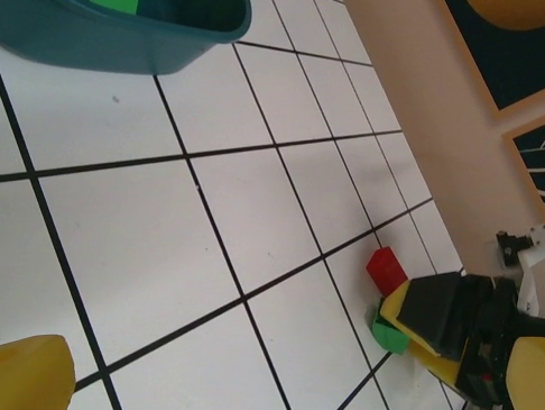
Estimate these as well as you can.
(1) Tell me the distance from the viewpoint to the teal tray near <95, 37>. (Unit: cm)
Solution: Approximately 21.5 cm.
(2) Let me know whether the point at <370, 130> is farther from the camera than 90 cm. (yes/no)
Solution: no
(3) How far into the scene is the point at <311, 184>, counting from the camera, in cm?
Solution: The depth is 38.9 cm.
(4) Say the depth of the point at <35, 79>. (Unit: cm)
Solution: Close to 23.5 cm.
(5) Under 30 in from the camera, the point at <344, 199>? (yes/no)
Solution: yes
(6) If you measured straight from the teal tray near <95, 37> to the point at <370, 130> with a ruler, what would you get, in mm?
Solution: Estimated: 369 mm.
